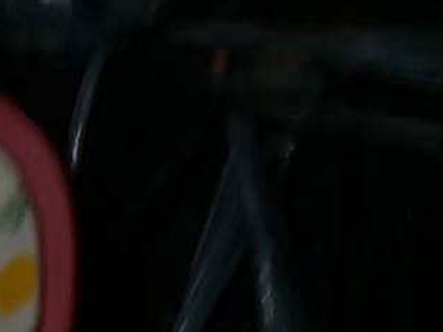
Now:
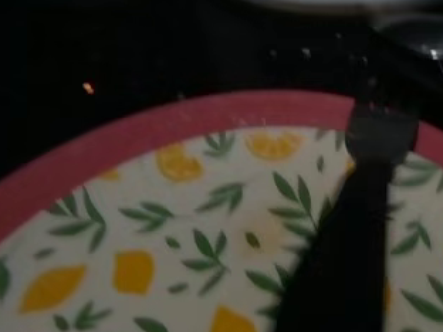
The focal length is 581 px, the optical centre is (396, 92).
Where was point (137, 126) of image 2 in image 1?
out of view
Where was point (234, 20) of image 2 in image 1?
out of view
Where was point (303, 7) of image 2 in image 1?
out of view
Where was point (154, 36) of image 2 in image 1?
out of view
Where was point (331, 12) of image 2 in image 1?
out of view
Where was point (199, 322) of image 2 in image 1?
out of view
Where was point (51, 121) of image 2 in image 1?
out of view
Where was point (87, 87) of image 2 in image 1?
out of view
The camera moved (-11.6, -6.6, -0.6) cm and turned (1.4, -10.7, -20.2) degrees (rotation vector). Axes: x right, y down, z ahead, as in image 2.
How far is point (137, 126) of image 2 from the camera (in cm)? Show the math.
Match in image 1: out of view, so can't triangulate
Depth ≈ 21.4 cm
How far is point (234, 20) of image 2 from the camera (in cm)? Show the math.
Match in image 1: out of view, so can't triangulate
Depth ≈ 27.5 cm
